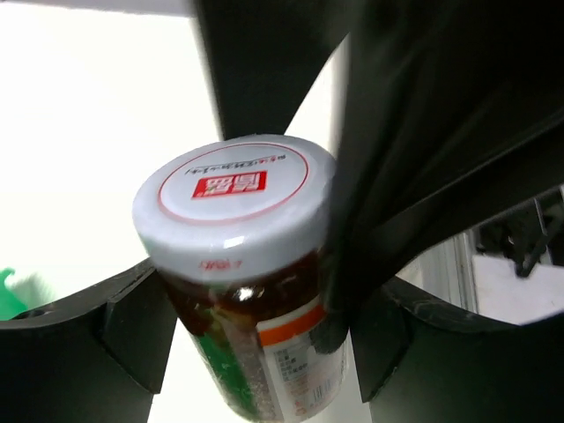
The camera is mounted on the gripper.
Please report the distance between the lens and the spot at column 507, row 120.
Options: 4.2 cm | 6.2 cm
6.2 cm
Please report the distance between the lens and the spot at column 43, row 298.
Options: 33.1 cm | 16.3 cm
33.1 cm
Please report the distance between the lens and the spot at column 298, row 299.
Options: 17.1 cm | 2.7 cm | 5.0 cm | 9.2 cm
9.2 cm
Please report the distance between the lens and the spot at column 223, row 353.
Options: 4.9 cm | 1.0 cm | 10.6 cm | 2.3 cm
10.6 cm
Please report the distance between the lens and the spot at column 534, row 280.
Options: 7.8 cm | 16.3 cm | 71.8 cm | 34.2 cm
34.2 cm
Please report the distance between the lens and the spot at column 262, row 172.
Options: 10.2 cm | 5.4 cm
10.2 cm
